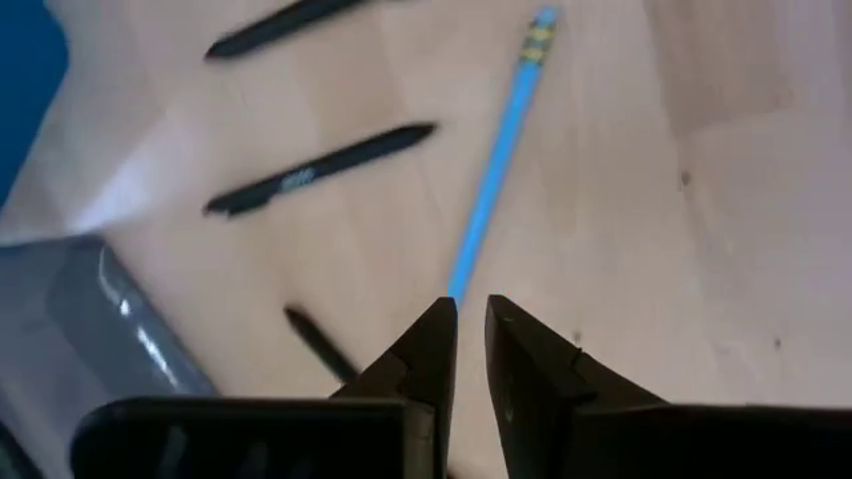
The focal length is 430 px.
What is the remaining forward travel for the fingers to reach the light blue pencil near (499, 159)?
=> 3.0 in
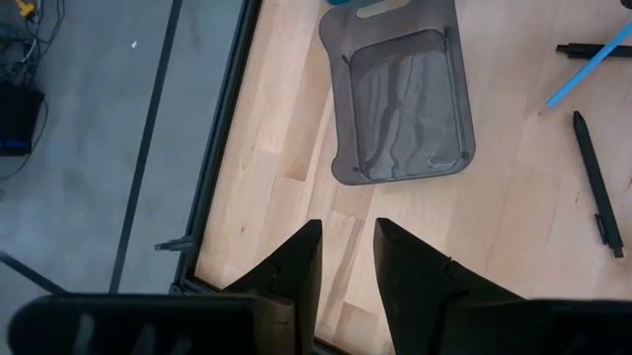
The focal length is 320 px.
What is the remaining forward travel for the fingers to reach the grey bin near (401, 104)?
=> 12.0 in
